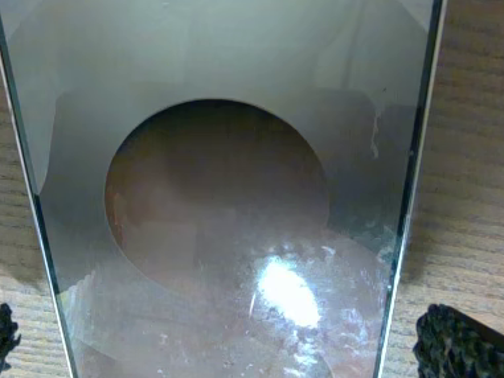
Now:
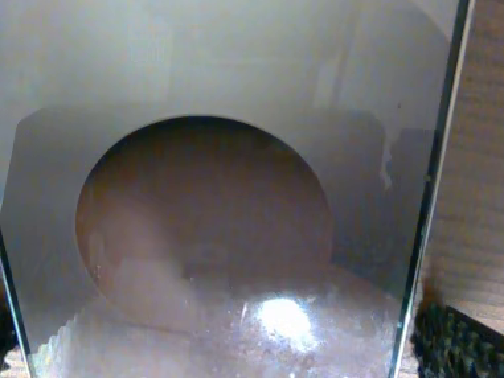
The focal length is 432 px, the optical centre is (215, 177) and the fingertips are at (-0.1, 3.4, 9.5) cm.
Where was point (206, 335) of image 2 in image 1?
[219, 294]
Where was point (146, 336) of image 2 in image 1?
[161, 297]
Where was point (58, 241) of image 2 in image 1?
[87, 212]
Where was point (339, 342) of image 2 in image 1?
[336, 301]
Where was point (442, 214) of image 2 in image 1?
[424, 185]
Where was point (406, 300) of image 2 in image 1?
[395, 263]
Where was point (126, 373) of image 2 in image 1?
[147, 329]
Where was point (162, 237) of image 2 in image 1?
[179, 203]
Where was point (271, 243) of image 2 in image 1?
[275, 213]
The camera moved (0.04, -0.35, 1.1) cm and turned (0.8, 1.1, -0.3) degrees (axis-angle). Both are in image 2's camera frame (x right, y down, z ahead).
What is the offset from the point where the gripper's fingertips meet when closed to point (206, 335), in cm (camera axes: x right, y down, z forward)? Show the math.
In image 1: (219, 294)
Lens distortion: small
With the camera's turn undone = (219, 294) rotated by (-0.8, -1.1, 0.3) degrees = (210, 300)
Shift in y = 300 - 335 = -35 px
Pixels from centre = 300 - 177 = 123 px
Depth = (focal length * move down - pixels from centre * move ahead) / shift = (432 * (-0.35) - 123 * 1.1) / (-35) = (-151.2 - 135.3) / (-35) = -286.5 / (-35) = 8.2 cm
Right of the camera = (x - centre x) * depth / focal length = (206 - 215) * 8.2 / 432 = -0.2 cm
Down from the camera = (y - centre y) * depth / focal length = (335 - 177) * 8.2 / 432 = 3.0 cm
From the fingertips = (right, down, depth) - fingertips = (-0.2, 3.0, 8.2) - (-0.1, 3.4, 9.5) = (-0.1, -0.4, -1.3) cm
Is that point where the fingertips would close? yes
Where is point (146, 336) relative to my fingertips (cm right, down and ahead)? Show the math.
In image 1: (161, 297)
Lens distortion: small
With the camera's turn undone = (161, 297) rotated by (-0.8, -1.1, 0.3) degrees = (152, 304)
Shift in y = 304 - 336 = -32 px
Pixels from centre = 304 - 177 = 127 px
Depth = (focal length * move down - pixels from centre * move ahead) / shift = (432 * (-0.35) - 127 * 1.1) / (-32) = (-151.2 - 139.7) / (-32) = -290.9 / (-32) = 9.1 cm
Right of the camera = (x - centre x) * depth / focal length = (146 - 215) * 9.1 / 432 = -1.5 cm
Down from the camera = (y - centre y) * depth / focal length = (336 - 177) * 9.1 / 432 = 3.3 cm
From the fingertips = (right, down, depth) - fingertips = (-1.5, 3.3, 9.1) - (-0.1, 3.4, 9.5) = (-1.4, -0.1, -0.4) cm
Is that point where the fingertips would close? yes
